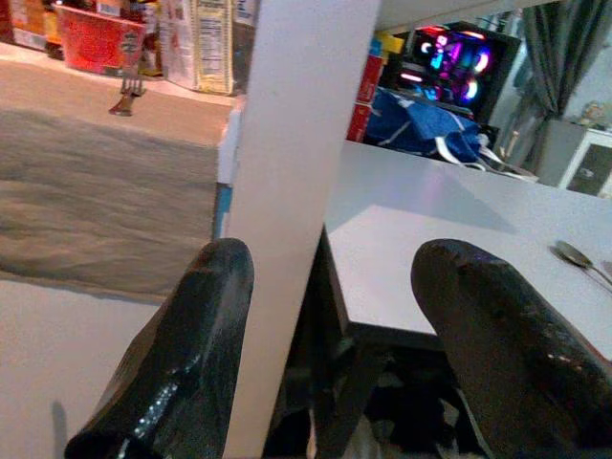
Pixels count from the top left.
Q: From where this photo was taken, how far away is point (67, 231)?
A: It's roughly 15.2 in from the lens.
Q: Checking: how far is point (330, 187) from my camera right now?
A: It's roughly 14.7 in from the lens.
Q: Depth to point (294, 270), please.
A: Approximately 16.4 in.
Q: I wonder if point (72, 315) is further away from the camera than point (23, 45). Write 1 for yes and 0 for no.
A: 0
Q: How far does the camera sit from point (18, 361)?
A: Looks like 18.8 in.
